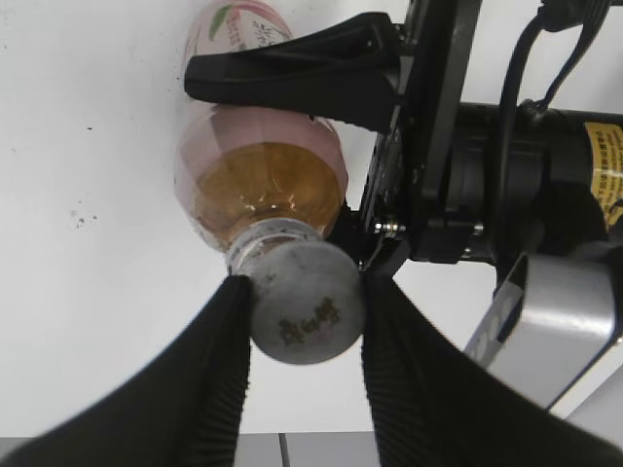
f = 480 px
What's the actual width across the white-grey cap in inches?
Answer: Around 1.0 inches across.
